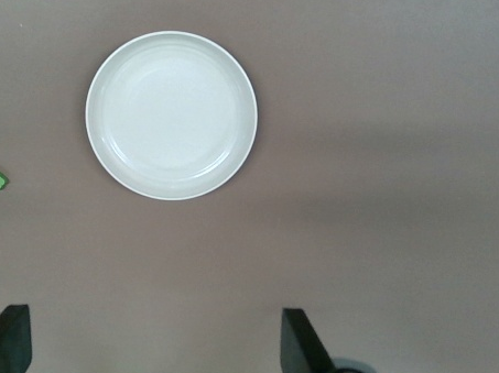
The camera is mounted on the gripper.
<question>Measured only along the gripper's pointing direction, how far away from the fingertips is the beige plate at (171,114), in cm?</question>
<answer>It's 36.2 cm.</answer>
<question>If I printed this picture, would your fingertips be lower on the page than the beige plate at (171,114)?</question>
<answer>Yes.</answer>
